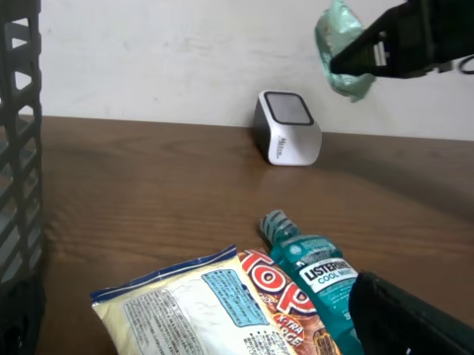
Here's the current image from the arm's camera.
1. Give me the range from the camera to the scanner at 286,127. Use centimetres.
Approximately 48.3 centimetres.
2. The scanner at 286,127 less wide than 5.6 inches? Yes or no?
Yes
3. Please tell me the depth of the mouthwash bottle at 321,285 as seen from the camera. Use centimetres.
27.1 centimetres or so.
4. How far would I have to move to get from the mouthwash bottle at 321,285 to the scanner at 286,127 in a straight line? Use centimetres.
About 27.2 centimetres.
